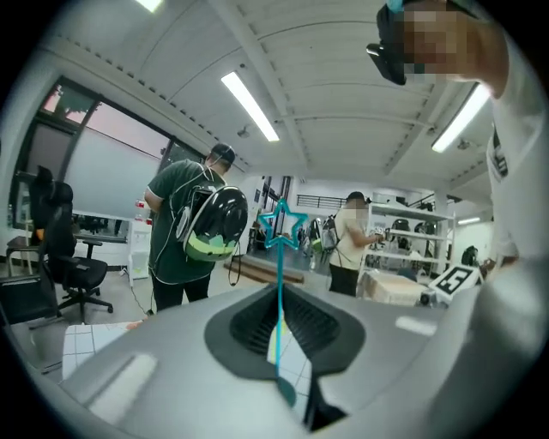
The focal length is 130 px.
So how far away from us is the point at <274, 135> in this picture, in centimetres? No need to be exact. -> 184 cm
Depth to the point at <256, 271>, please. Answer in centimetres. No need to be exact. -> 274 cm
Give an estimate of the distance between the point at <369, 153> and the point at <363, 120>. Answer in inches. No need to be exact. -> 37 in
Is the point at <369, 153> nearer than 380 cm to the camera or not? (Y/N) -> Y
